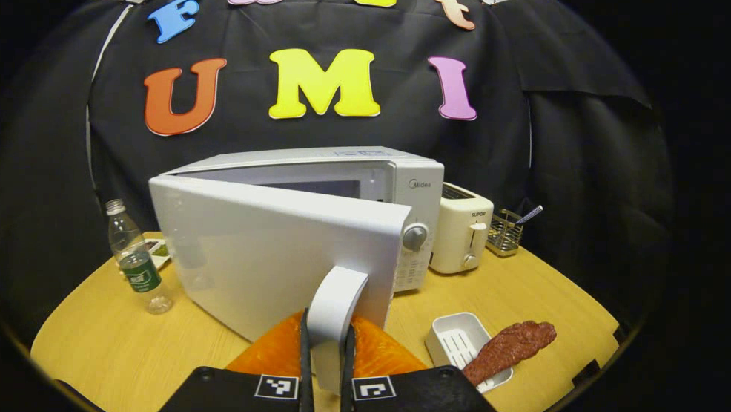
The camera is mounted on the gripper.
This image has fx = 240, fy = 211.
Query: How far away from the viewer does the white box-shaped microwave oven at pixel (378, 188) sit? Reply in plain English.
Result: The distance from the camera to the white box-shaped microwave oven at pixel (378, 188) is 31.9 cm.
Query: If I drew a straight line from point (226, 363) to the cream toaster at pixel (461, 238), how long would it be? Reply in plain English.
Result: The distance of point (226, 363) from the cream toaster at pixel (461, 238) is about 43.0 cm.
Query: Find the real distance, not the image one, between the white box-shaped microwave oven at pixel (378, 188) and the small white rectangular tray at pixel (456, 335). Reply in plain English.
Result: The real-world distance between the white box-shaped microwave oven at pixel (378, 188) and the small white rectangular tray at pixel (456, 335) is approximately 26.1 cm.
Query: What distance is the cream toaster at pixel (461, 238) from the camera at? Reply in plain English.
Result: Relative to the camera, the cream toaster at pixel (461, 238) sits at a depth of 40.3 cm.
